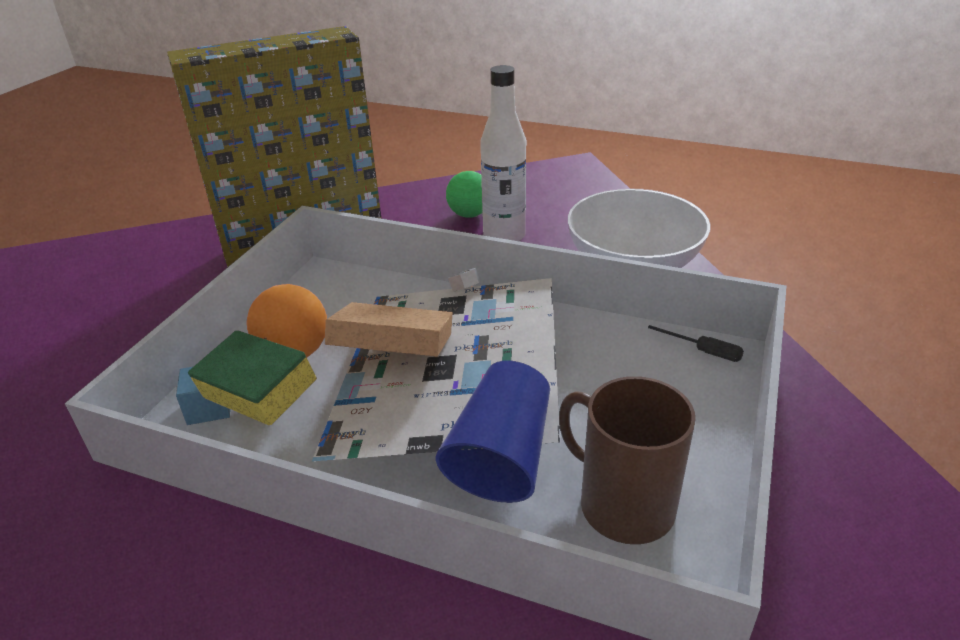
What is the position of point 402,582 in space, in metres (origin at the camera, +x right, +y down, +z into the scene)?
(-0.062, 0.212, 0.587)

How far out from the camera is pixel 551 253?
852 mm

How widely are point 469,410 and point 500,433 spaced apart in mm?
38

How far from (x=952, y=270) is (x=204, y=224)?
7.190 feet

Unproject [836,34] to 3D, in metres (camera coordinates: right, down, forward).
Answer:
(1.299, -1.040, 2.655)

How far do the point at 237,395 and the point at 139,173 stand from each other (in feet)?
8.877

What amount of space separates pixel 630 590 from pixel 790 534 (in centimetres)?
18.2

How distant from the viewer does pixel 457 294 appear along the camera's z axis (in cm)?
84.7

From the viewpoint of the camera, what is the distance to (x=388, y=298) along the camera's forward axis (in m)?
0.865

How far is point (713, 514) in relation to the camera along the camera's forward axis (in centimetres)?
62.8

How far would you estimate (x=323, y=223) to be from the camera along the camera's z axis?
37.52 inches

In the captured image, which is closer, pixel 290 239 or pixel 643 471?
pixel 643 471

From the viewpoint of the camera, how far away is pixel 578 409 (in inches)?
29.03

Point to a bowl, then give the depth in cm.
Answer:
(639, 227), 100.1 cm

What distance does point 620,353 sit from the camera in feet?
2.647

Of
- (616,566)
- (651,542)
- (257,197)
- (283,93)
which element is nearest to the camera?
(616,566)

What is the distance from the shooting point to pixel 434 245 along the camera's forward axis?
907mm

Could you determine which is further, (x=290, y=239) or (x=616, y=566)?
(x=290, y=239)

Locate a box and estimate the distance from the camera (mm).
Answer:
(278,130), 896 mm
